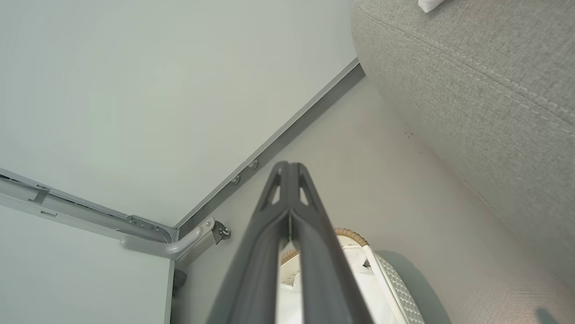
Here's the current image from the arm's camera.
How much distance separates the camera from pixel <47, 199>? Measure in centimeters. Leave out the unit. 73.9
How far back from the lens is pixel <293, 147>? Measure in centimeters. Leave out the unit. 84.6
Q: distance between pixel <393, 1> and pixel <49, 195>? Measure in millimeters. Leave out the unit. 975
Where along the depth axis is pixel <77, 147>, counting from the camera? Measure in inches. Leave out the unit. 27.3
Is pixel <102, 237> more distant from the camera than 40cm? yes
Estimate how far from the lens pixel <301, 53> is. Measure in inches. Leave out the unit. 26.2
